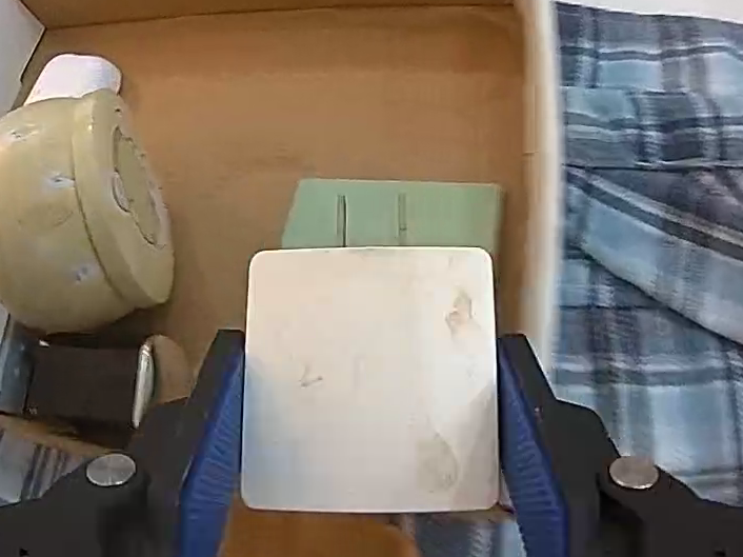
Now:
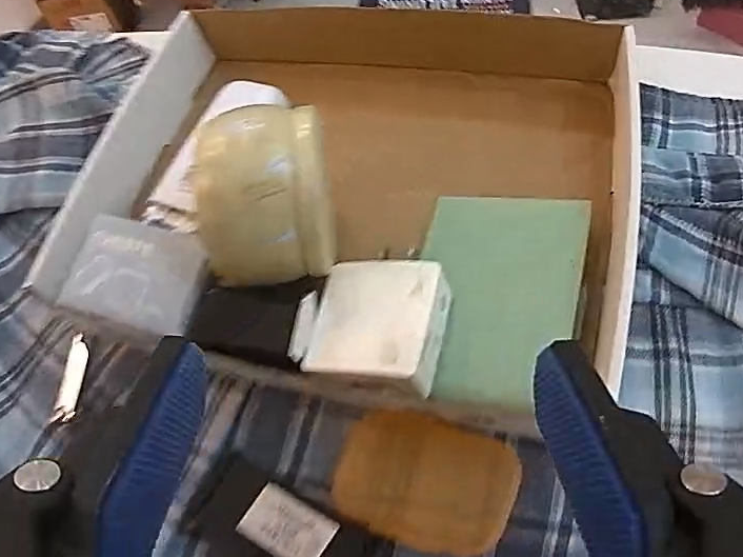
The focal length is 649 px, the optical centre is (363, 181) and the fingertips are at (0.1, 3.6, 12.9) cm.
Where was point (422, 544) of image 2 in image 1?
out of view
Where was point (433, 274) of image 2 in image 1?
[297, 290]
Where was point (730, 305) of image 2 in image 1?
[694, 301]
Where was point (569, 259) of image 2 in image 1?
[474, 257]
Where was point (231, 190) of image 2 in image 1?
[4, 221]
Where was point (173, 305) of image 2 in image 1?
out of view
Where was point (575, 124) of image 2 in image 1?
[473, 64]
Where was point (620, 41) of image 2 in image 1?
out of view
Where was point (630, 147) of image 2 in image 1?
[544, 90]
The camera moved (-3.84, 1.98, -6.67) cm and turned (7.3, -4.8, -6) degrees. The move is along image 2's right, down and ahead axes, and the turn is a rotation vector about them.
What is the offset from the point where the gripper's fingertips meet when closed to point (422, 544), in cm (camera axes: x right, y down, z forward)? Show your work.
Same point in image 1: out of view, so can't triangulate
Depth by eye ~ 19.1 cm
Right of the camera ~ 2.0 cm
Down from the camera ~ 12.1 cm
Offset = (right, down, depth) - fingertips = (2.0, 12.1, 19.1) - (0.1, 3.6, 12.9) = (1.9, 8.5, 6.2) cm
If I closed now, would that point be between the fingertips? no
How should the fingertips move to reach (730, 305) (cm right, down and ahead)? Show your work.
Same point in image 1: (694, 301)
Lens distortion: large, but it has little effect on this depth
Corrected for the turn = (694, 301) rotated by (-7.3, 4.8, 6) degrees = (759, 438)
Disparity in y = 438 - 305 = 133 px
Pixels from centre = 438 - 181 = 257 px
Depth = (focal length * move down - pixels from centre * move ahead) / disparity = (649 * 1.98 - 257 * (-6.67)) / 133 = (1285.02 - (-1714.19)) / 133 = 2999.21 / 133 = 22.6 cm
Right of the camera ~ 14.7 cm
Down from the camera ~ 5.0 cm
Offset = (right, down, depth) - fingertips = (14.7, 5.0, 22.6) - (0.1, 3.6, 12.9) = (14.6, 1.4, 9.7) cm
If I closed now, would that point be between the fingertips? no
